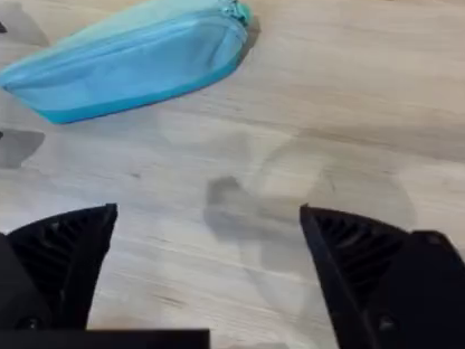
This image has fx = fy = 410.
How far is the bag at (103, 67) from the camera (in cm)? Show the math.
Physical size ≈ 23.5 cm
Endpoints: (16, 97), (249, 19)
Size in pixels = √((249 − 16)² + (97 − 19)²) = 246 px
Depth = focal length × physical size / size in pixels = 410 × 23.5 / 246 = 39.2 cm
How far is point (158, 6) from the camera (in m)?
0.37
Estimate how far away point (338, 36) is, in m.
0.39
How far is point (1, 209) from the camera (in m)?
0.47
